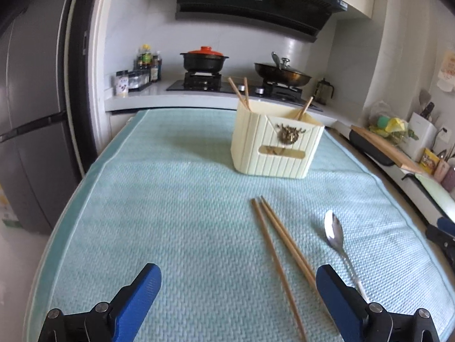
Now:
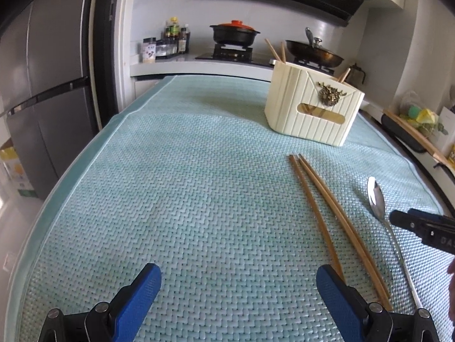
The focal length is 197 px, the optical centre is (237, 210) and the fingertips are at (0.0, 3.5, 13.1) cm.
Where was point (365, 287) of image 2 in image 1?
[319, 313]
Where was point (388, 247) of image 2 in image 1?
[344, 275]
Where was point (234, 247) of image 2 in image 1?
[205, 293]
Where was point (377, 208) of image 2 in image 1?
[334, 240]
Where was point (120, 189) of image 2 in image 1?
[108, 246]
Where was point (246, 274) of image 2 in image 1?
[215, 313]
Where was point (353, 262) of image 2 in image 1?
[307, 294]
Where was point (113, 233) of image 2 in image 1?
[109, 286]
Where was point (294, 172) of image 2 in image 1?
[256, 216]
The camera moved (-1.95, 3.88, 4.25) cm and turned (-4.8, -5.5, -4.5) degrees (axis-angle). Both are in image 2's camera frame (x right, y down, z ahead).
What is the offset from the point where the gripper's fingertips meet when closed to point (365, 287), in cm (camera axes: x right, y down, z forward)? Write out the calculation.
Same point in image 1: (319, 313)
Lens distortion: too large to triangulate
Depth by eye ≈ 15.0 cm
Right of the camera ≈ 12.3 cm
Down from the camera ≈ 7.4 cm
Offset = (right, down, depth) - fingertips = (12.3, 7.4, 15.0) - (0.0, 3.5, 13.1) = (12.3, 3.9, 1.9) cm
If I closed now, would that point be between the fingertips? no
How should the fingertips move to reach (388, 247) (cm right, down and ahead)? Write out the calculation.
Same point in image 1: (344, 275)
Lens distortion: too large to triangulate
Depth by eye ≈ 18.6 cm
Right of the camera ≈ 18.5 cm
Down from the camera ≈ 4.6 cm
Offset = (right, down, depth) - fingertips = (18.5, 4.6, 18.6) - (0.0, 3.5, 13.1) = (18.5, 1.1, 5.5) cm
If I closed now, would that point be between the fingertips? no
